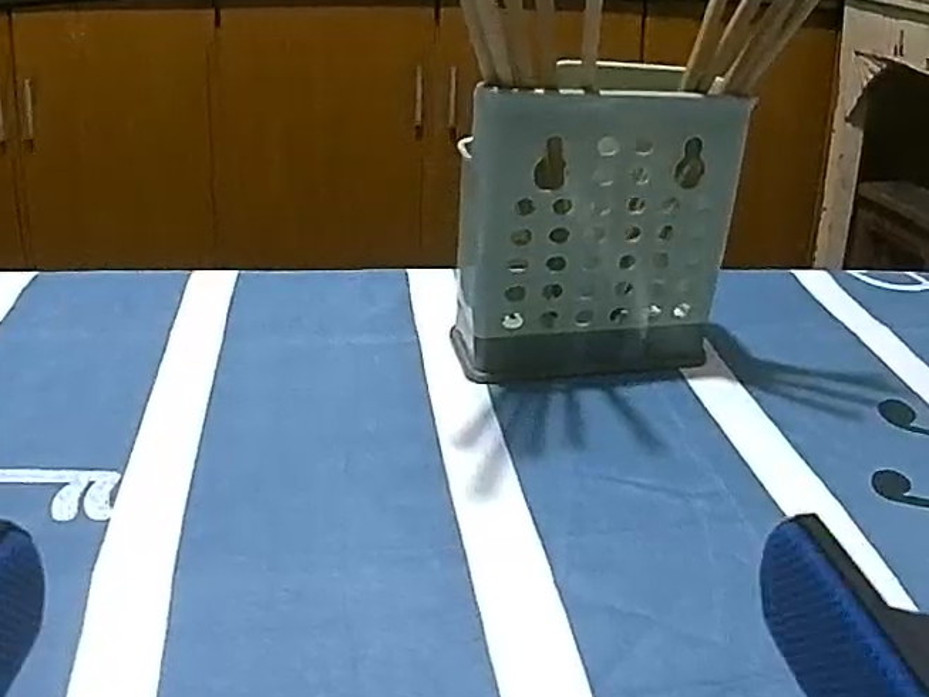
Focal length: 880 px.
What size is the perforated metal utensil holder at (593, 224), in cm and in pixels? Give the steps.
Actual size ≈ 15.7 cm
Edge pixels: (594, 373), (610, 64)
Apparent size = sqrt((610 - 594)^2 + (373 - 64)^2) = 309 px
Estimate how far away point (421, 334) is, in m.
0.466
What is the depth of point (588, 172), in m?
0.382
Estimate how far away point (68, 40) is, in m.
1.421
